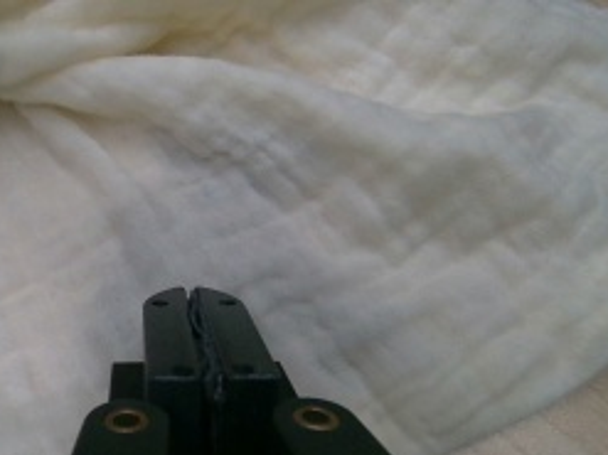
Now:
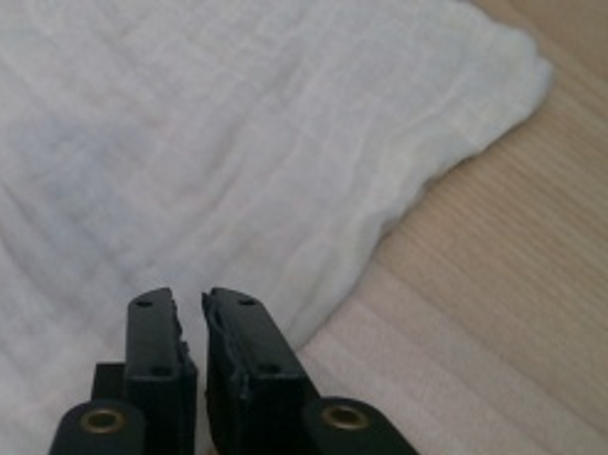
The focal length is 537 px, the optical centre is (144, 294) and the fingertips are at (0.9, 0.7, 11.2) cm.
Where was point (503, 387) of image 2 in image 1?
out of view
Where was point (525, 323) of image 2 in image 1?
out of view
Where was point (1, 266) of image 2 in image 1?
[120, 279]
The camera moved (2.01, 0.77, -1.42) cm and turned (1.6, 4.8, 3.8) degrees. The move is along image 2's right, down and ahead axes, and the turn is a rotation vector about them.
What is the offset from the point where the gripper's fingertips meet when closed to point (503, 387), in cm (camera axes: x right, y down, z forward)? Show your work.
In image 1: out of view, so can't triangulate
Depth ~ 12.0 cm
Right of the camera = (x - centre x) * depth / focal length = (503 - 144) * 12.0 / 537 = 8.0 cm
Down from the camera = (y - centre y) * depth / focal length = (387 - 294) * 12.0 / 537 = 2.1 cm
From the fingertips = (right, down, depth) - fingertips = (8.0, 2.1, 12.0) - (0.9, 0.7, 11.2) = (7.1, 1.4, 0.8) cm
Would closing now pinch that exact spot? no
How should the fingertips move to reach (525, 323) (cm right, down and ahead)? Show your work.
In image 1: out of view, so can't triangulate
Depth ~ 12.5 cm
Right of the camera = (x - centre x) * depth / focal length = (525 - 144) * 12.5 / 537 = 8.9 cm
Down from the camera = (y - centre y) * depth / focal length = (323 - 294) * 12.5 / 537 = 0.7 cm
From the fingertips = (right, down, depth) - fingertips = (8.9, 0.7, 12.5) - (0.9, 0.7, 11.2) = (8.0, 0.0, 1.3) cm
Would closing now pinch that exact spot? no
